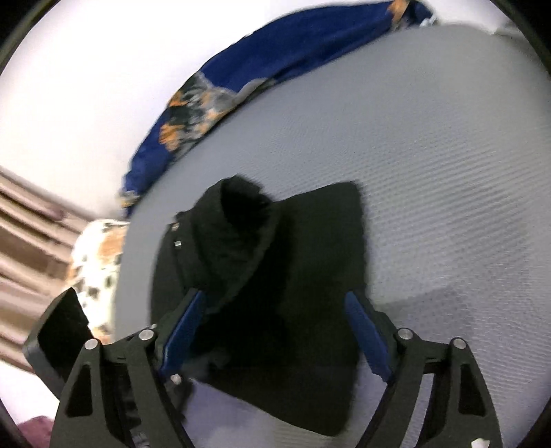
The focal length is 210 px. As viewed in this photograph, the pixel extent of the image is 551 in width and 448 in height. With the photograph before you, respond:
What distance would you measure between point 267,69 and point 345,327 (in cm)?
38.0

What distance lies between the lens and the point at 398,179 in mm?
147

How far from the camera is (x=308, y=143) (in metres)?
0.224

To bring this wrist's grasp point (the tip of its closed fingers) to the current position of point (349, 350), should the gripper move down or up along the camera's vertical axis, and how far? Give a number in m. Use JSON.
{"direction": "down", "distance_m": 0.045}

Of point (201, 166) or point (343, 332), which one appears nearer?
point (343, 332)

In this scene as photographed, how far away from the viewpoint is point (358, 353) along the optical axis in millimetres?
121

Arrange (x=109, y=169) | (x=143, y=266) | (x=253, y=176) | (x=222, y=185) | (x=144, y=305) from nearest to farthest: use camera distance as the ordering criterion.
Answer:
(x=222, y=185) < (x=253, y=176) < (x=144, y=305) < (x=143, y=266) < (x=109, y=169)

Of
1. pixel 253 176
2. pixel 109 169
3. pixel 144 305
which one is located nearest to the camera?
pixel 253 176

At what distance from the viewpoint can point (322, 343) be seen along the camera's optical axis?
5.45 inches

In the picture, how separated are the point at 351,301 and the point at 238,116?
0.386 metres

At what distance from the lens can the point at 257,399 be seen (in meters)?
0.147

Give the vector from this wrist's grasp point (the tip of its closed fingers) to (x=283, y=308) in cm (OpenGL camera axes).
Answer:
(0.6, -2.4, -3.6)

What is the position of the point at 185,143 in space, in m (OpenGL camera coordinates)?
(-0.210, 0.210, -0.435)

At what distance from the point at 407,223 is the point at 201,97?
40.7 cm

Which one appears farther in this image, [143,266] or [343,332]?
[143,266]

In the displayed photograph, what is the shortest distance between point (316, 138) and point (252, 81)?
7.81 inches

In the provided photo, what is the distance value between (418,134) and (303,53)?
245 mm

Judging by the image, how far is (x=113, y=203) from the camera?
0.787 meters

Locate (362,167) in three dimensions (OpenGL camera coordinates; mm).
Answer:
(78, 59, -172)

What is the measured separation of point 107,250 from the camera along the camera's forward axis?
63.4 centimetres

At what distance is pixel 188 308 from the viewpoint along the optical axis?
0.090 metres

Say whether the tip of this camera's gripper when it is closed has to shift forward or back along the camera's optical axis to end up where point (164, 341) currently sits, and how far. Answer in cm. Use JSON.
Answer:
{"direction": "back", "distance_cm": 6.3}

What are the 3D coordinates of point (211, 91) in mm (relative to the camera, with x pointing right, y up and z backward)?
(-120, 268, -322)

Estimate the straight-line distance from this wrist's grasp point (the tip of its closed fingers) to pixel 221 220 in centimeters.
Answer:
6.5

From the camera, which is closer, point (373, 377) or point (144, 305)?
point (373, 377)

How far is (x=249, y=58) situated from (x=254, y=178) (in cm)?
23.0

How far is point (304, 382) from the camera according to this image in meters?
0.133
